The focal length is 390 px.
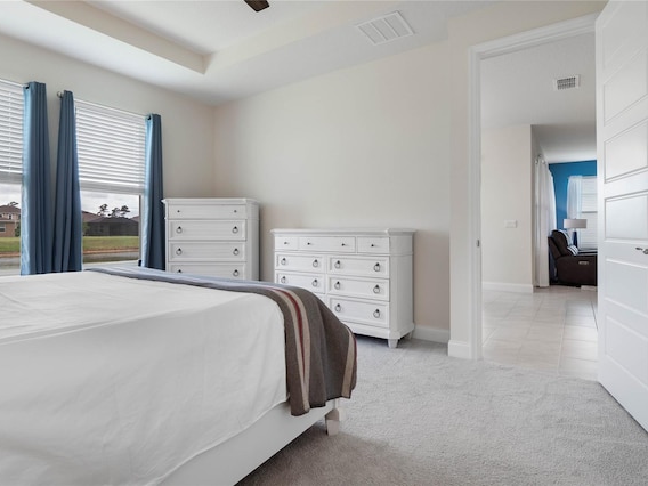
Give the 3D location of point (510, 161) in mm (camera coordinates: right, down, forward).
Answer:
(3040, -1328, 6178)

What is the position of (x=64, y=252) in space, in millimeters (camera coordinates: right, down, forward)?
(-2285, 85, 3505)

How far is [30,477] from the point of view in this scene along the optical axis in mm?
787

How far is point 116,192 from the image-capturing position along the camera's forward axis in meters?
4.12

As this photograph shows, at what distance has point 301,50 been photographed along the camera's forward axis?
346 cm

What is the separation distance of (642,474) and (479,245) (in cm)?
170

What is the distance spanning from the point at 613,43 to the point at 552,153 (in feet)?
22.9

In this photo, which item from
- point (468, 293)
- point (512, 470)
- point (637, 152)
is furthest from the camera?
point (468, 293)

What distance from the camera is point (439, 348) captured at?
123 inches

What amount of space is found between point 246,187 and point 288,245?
1.32m

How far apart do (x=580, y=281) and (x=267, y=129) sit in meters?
5.90

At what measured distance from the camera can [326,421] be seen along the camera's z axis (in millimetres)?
1809

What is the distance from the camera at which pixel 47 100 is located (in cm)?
350

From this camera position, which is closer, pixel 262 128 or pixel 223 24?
pixel 223 24

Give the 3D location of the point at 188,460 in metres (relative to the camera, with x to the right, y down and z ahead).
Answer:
(-0.39, 0.62, 1.13)

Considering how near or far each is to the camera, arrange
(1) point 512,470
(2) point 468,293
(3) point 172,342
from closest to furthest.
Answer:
(3) point 172,342
(1) point 512,470
(2) point 468,293

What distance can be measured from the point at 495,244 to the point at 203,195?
466 centimetres

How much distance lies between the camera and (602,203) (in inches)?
89.1

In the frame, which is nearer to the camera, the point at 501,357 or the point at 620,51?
the point at 620,51

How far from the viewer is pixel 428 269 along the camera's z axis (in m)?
3.40

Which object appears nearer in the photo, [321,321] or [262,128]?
[321,321]

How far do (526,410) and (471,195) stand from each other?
4.88 feet

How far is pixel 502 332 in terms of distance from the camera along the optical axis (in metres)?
3.62
